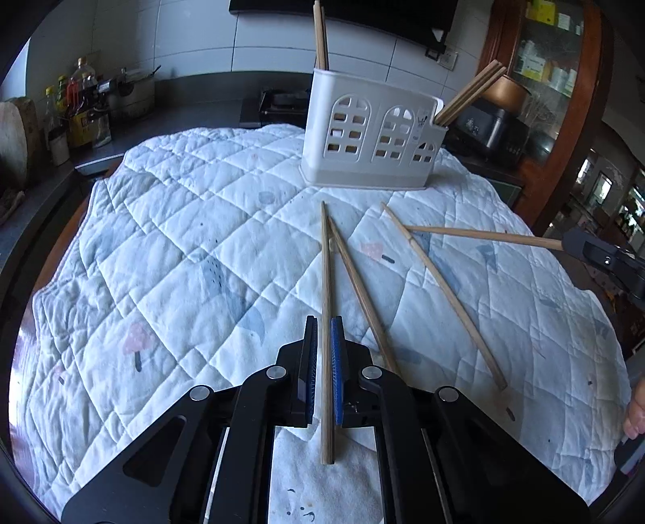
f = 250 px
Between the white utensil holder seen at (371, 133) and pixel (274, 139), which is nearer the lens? white utensil holder seen at (371, 133)
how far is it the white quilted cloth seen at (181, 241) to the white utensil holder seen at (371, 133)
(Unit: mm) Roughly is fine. 236
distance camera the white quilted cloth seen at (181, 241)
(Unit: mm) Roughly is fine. 201
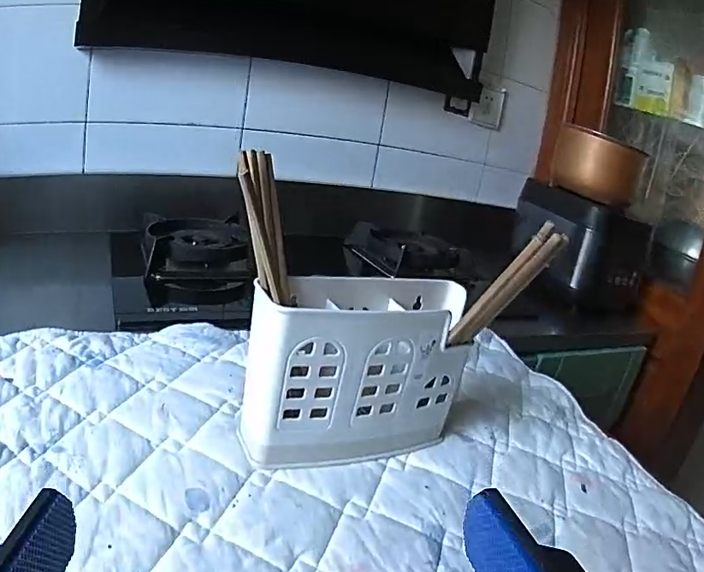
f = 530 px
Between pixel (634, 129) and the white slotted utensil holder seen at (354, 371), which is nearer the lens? white slotted utensil holder seen at (354, 371)
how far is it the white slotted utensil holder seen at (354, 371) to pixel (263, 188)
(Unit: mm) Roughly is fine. 155
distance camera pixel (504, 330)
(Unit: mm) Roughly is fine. 879
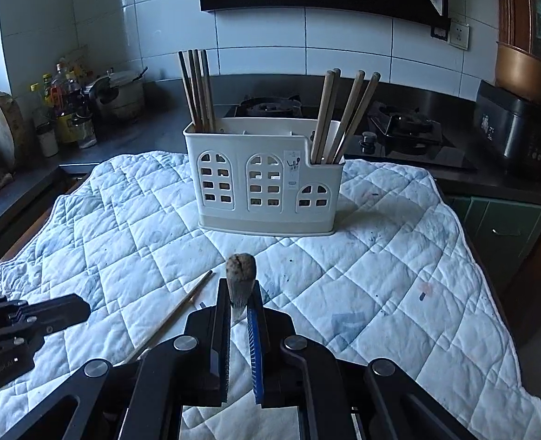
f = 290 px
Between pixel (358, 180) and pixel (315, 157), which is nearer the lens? pixel (315, 157)
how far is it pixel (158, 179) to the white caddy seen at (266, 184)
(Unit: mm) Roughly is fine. 272
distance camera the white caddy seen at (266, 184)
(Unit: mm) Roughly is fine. 347
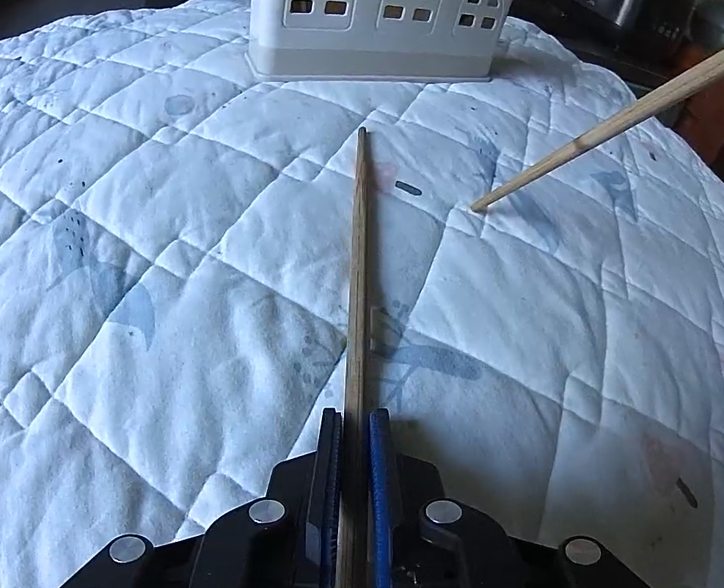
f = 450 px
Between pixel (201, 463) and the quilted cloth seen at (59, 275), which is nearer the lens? pixel (201, 463)
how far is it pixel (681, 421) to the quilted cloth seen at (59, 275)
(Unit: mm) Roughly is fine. 257
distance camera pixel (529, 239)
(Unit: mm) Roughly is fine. 204
